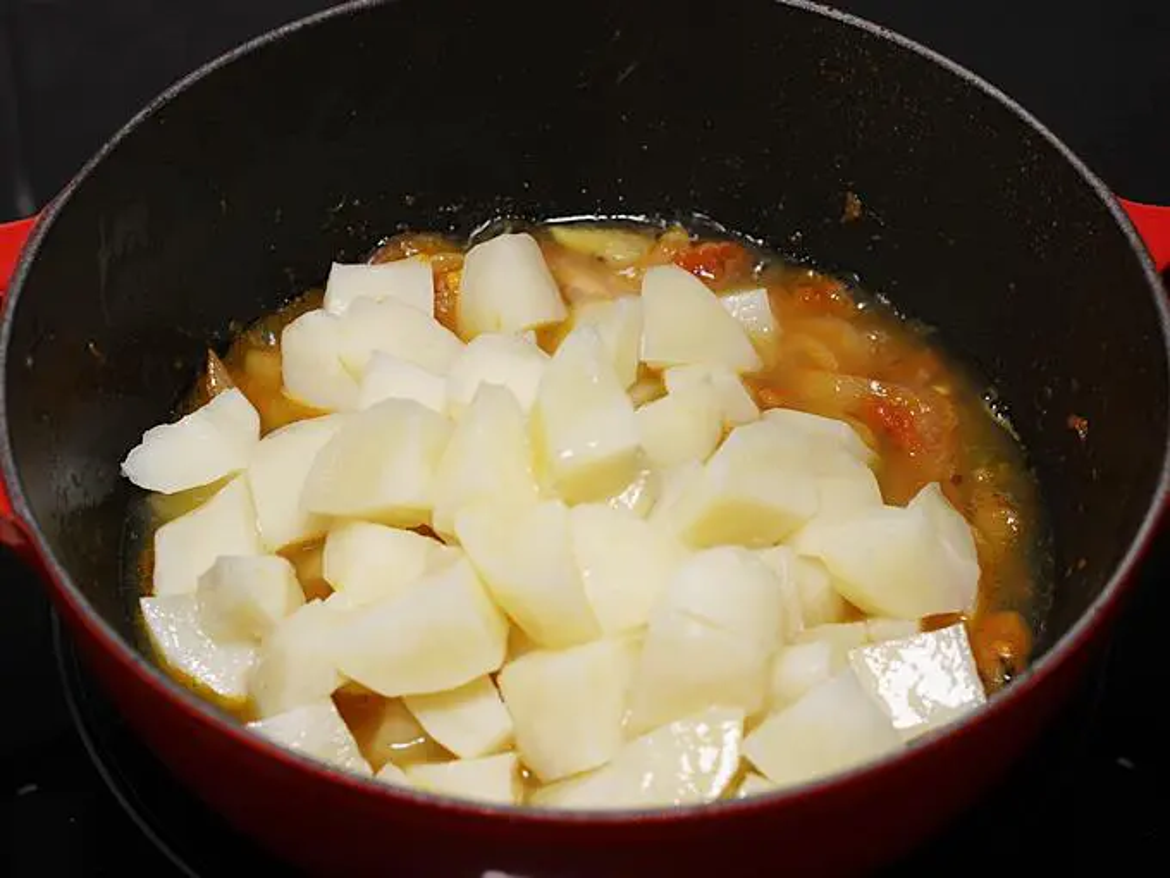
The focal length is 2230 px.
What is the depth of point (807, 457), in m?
0.486
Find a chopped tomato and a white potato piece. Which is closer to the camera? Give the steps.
Chopped tomato: pixel (714, 260), depth ≈ 58.1 cm
White potato piece: pixel (661, 766), depth ≈ 42.9 cm
Compare the depths: 42.9 < 58.1
Answer: white potato piece
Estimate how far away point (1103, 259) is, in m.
0.494
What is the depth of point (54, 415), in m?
0.485
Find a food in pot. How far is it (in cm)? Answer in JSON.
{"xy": [591, 525], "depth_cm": 46.5}
